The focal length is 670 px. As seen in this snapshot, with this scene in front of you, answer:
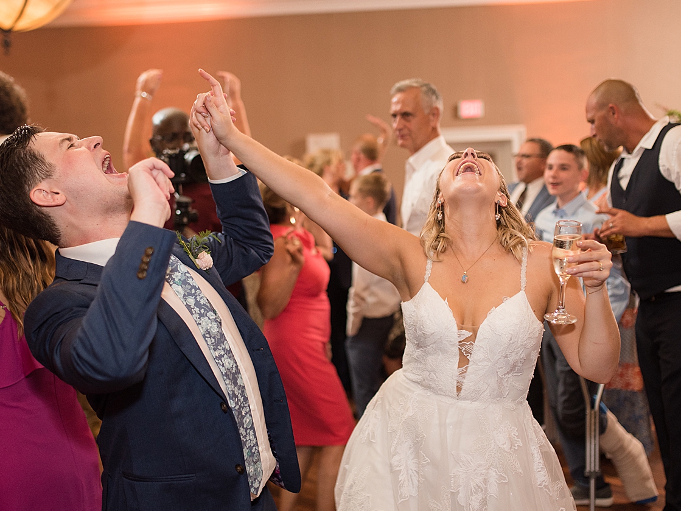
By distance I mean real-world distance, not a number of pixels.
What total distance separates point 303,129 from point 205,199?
155 inches

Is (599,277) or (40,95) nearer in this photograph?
(599,277)

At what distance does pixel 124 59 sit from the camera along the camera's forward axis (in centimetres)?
652

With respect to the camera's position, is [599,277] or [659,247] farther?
[659,247]

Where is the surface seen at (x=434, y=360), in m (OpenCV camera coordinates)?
(0.24, 0.27, 1.69)

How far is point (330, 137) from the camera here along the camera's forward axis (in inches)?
257

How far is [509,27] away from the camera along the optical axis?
6.37m

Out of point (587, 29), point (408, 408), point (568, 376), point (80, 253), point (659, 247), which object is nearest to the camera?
point (80, 253)

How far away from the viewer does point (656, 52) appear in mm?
6323

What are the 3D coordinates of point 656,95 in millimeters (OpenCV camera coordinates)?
(2976, -1509, 6366)

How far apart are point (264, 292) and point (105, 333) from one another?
169cm

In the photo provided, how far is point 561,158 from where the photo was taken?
3444mm

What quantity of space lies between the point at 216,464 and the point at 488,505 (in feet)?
2.31

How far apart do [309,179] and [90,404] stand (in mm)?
727

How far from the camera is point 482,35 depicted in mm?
6405

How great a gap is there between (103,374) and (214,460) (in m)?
0.31

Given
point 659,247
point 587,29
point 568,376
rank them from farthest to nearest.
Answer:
point 587,29
point 568,376
point 659,247

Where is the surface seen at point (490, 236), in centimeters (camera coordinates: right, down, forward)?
(41, -5, 181)

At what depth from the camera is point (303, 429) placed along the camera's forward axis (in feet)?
8.94

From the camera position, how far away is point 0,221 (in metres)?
1.32

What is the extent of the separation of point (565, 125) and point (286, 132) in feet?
8.84

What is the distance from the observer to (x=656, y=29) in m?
6.30
